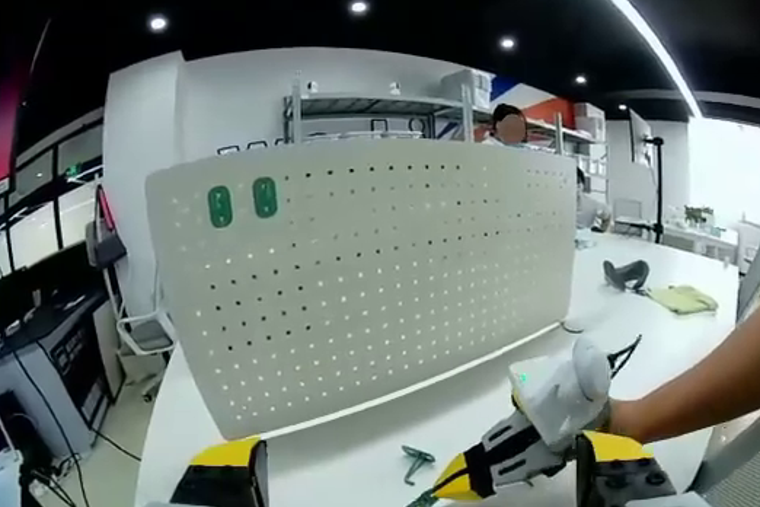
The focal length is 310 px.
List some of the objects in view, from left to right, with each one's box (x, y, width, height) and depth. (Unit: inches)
- white pegboard: [147, 140, 428, 299]; 13.6 in
- metal shelf rack: [282, 80, 312, 73]; 66.4 in
- white office chair: [613, 198, 32, 39]; 132.2 in
- black computer monitor: [629, 109, 25, 59]; 57.6 in

